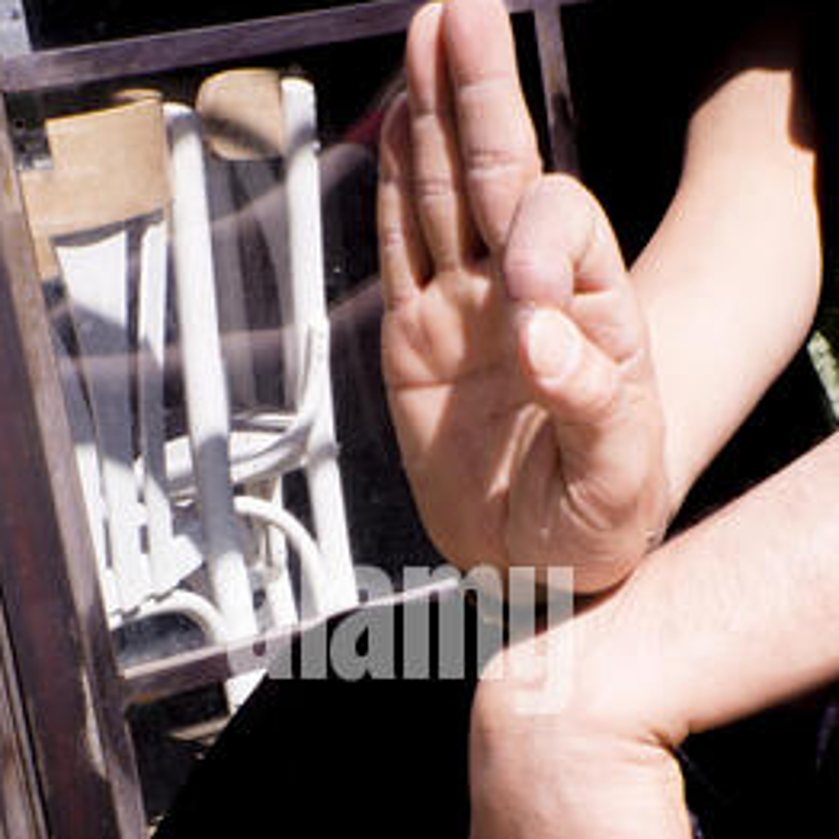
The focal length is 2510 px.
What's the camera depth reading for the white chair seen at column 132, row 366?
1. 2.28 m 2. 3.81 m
1.
